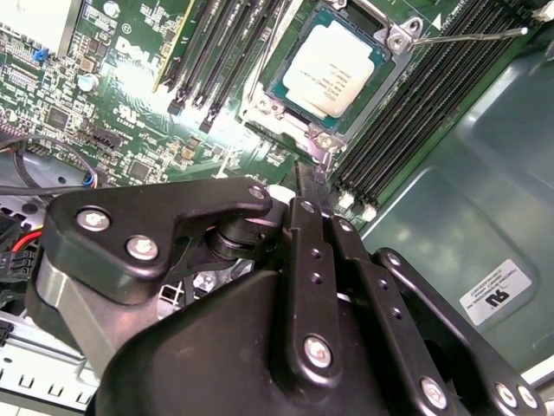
Can you tell how far pixel 164,188 is from the camera? Answer: About 9.3 centimeters
Depth reading at pixel 354,198? Answer: About 23.7 centimeters
Order pixel 198,188 and pixel 538,321 by distance to the camera: which is closest? Answer: Pixel 198,188
Is pixel 52,52 in front of pixel 326,205, as seen from the camera? Answer yes or no. Answer: No
Taking depth into account, what's the distance between pixel 52,52 and pixel 354,198? Answer: About 20.4 centimeters
Depth estimate for pixel 305,118, please. Answer: About 21.7 centimeters
Give me the direct distance from pixel 538,321 to pixel 198,188. Answer: About 13.6 centimeters
